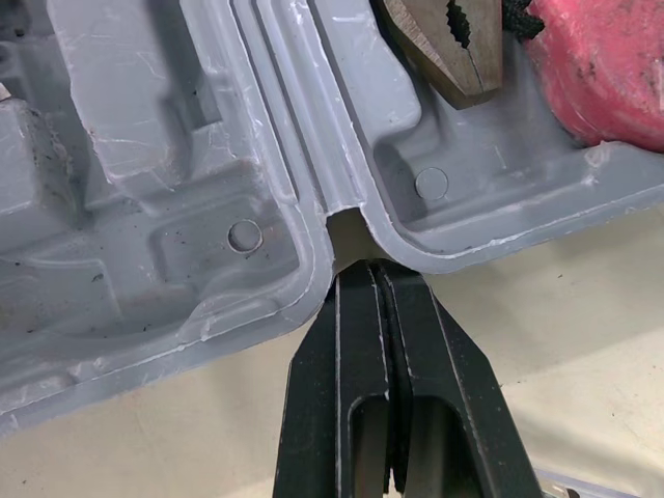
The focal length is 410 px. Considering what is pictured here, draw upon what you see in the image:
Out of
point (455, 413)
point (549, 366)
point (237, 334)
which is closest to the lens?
point (455, 413)

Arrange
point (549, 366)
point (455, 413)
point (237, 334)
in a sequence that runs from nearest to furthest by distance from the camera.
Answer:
1. point (455, 413)
2. point (237, 334)
3. point (549, 366)

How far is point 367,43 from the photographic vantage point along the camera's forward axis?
0.289 feet

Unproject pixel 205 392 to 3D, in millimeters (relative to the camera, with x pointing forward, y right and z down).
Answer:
(101, -32, 36)

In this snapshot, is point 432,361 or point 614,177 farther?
point 614,177

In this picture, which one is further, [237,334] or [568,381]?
[568,381]

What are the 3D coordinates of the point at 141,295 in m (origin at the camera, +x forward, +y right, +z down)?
(0.095, -0.045, 0.011)

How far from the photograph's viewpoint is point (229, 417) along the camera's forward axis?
0.330 ft

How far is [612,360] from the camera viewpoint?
0.339 feet

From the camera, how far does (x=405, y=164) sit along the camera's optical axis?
96 mm

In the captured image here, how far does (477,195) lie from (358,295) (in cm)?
4.0

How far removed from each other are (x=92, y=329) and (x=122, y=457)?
1.31 inches

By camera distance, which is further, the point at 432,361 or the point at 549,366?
the point at 549,366

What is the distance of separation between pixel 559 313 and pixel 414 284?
0.046 meters

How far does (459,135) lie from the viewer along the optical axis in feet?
0.321

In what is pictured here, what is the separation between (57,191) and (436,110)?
0.089 metres

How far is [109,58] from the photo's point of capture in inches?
3.48

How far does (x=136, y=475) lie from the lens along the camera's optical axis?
0.100 meters

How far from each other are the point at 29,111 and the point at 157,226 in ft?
0.118

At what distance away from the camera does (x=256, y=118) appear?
83mm

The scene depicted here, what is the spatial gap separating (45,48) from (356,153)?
0.077m

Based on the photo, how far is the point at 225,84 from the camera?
89mm

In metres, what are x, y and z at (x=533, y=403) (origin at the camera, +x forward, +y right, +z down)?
(0.102, 0.051, 0.039)
